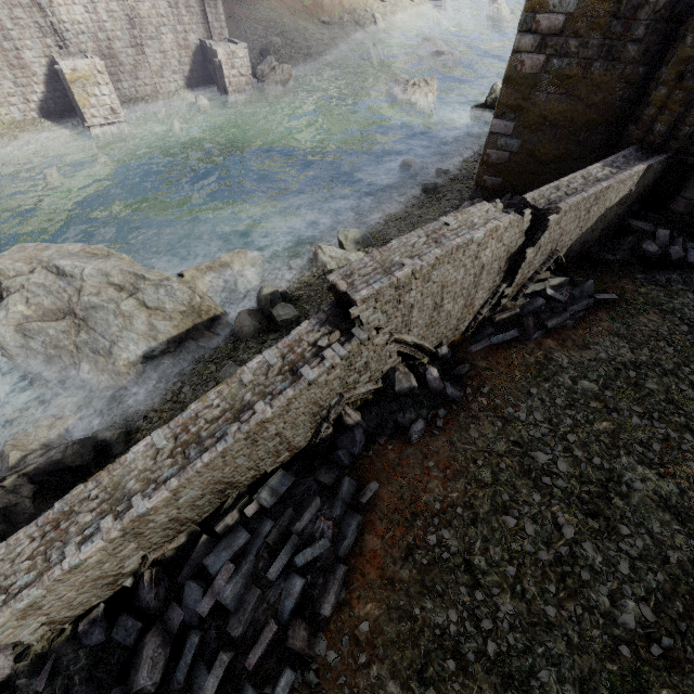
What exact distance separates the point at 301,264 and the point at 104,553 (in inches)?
415

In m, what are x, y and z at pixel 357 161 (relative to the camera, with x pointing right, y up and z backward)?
(0.63, 11.30, -21.08)

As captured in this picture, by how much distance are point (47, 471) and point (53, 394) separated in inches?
177

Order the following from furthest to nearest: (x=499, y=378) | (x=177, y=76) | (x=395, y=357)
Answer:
(x=177, y=76)
(x=499, y=378)
(x=395, y=357)

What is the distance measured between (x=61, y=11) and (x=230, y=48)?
933cm

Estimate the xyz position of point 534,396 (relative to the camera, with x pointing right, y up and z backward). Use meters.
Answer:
(3.92, -1.03, -7.27)

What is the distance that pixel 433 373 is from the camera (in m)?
7.26

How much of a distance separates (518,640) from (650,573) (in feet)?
7.78

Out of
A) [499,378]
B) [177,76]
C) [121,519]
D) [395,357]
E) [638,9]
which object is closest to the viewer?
[121,519]

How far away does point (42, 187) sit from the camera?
62.8ft

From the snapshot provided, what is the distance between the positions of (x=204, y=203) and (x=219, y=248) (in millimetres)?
4747

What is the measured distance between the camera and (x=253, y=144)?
22938 millimetres

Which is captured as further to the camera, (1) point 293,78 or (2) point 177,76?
(1) point 293,78

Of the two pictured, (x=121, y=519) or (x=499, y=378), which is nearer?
(x=121, y=519)

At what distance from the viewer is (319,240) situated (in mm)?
14844

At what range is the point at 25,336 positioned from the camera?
1033cm

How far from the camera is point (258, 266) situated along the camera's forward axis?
13820 millimetres

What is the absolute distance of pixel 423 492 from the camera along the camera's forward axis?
6.25 m

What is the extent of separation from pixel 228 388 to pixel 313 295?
6219 mm

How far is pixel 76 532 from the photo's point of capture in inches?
183

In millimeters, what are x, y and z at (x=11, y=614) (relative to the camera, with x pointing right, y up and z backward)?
(-4031, -3211, -4168)

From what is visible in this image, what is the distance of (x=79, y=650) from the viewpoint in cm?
509

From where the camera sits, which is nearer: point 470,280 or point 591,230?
point 470,280
